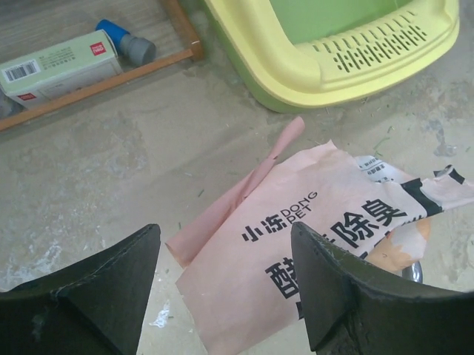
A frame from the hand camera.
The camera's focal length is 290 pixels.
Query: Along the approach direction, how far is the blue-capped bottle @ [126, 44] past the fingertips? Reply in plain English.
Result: 25.5cm more.
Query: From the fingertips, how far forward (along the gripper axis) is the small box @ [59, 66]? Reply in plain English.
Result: Roughly 19.7cm ahead of the tips.
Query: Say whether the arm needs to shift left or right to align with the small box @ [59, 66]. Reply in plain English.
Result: Left, that's it.
